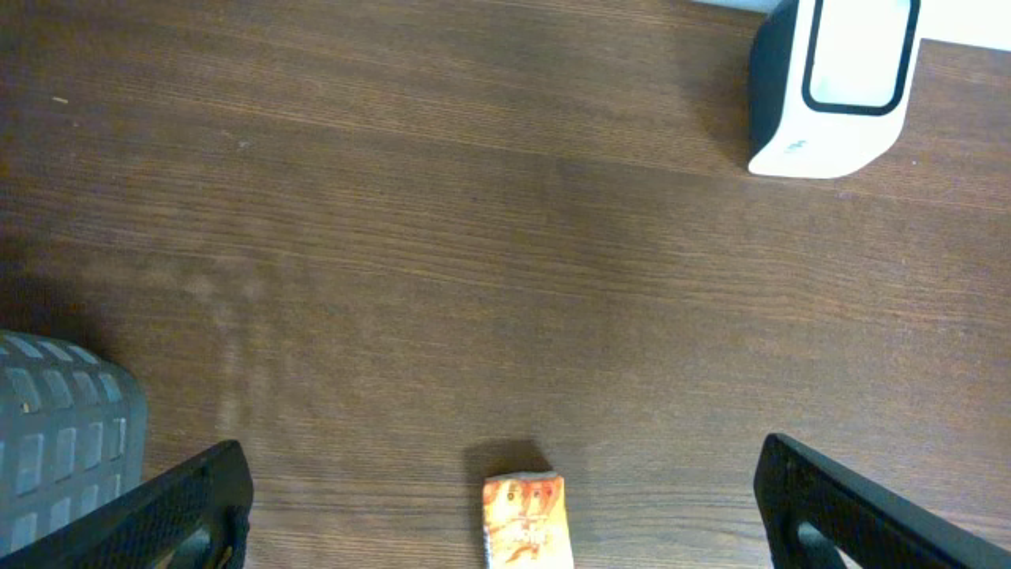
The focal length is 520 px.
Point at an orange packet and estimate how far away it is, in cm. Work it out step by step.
Pixel: (525, 495)
Edge pixels: (484, 520), (566, 520)
Size in the image = 566 − 484 = 82 px
Physical size ≈ 5.3 cm
Distance = focal length × physical size ÷ size in the image = 520 × 5.3 ÷ 82 = 33.6 cm
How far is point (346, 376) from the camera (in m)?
0.355
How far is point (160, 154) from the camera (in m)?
0.362
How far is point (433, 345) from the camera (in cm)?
36.3
